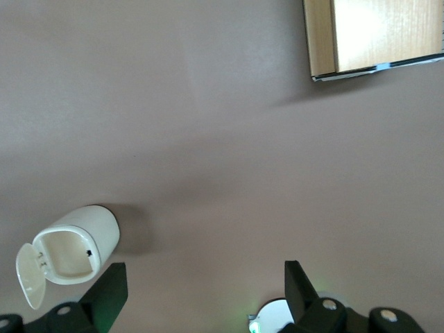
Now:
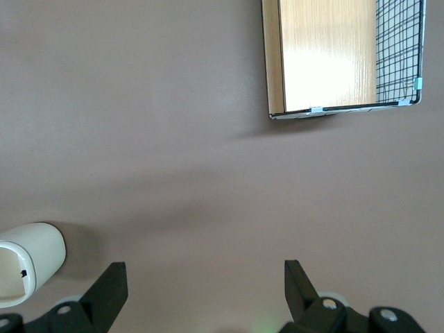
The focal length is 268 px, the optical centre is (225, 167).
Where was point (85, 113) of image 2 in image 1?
[122, 94]
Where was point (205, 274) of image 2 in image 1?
[253, 243]
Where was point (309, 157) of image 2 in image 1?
[355, 118]
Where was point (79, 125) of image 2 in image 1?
[117, 108]
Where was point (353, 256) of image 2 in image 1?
[404, 217]
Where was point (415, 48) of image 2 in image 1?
out of view
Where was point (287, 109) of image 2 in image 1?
[340, 69]
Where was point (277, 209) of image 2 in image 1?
[323, 176]
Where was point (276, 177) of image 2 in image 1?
[321, 143]
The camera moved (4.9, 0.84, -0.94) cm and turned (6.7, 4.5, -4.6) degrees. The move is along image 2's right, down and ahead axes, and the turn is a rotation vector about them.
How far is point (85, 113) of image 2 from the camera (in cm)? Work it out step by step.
Same point in image 1: (122, 94)
Lens distortion: small
Without the rotation = (122, 94) rotated by (-6.7, -4.5, 4.6) degrees = (105, 116)
Disparity in x = 105 - 85 = 20 px
Pixels from centre = 105 - 225 = -120 px
Depth = (focal length × move right - pixels from centre × move ahead) / disparity = (268 × 4.9 - (-120) × (-0.94)) / 20 = (1313.2 - 112.8) / 20 = 1200.4 / 20 = 60.0 cm
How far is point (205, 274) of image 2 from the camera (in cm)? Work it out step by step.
Same point in image 1: (253, 243)
Lens distortion: small
Without the rotation = (253, 243) rotated by (-6.7, -4.5, 4.6) degrees = (225, 279)
Disparity in x = 225 - 205 = 20 px
Pixels from centre = 225 - 225 = 0 px
Depth = (focal length × move right - pixels from centre × move ahead) / disparity = (268 × 4.9 - 0 × (-0.94)) / 20 = (1313.2 - 0) / 20 = 1313.2 / 20 = 65.7 cm
